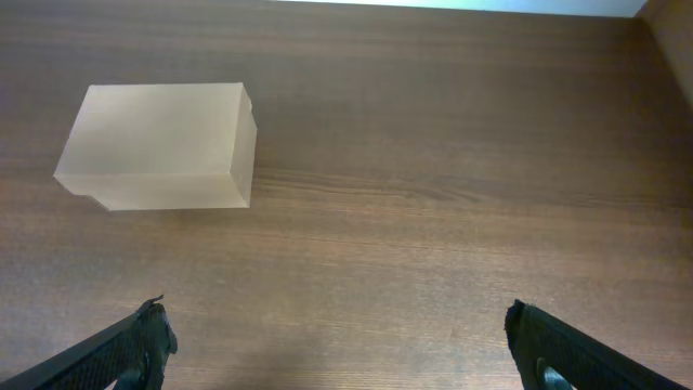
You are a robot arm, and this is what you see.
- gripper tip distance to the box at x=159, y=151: 0.38 m.
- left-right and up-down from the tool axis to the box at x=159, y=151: Left 0.21 m; down 0.05 m.
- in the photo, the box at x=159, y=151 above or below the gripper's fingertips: Above.
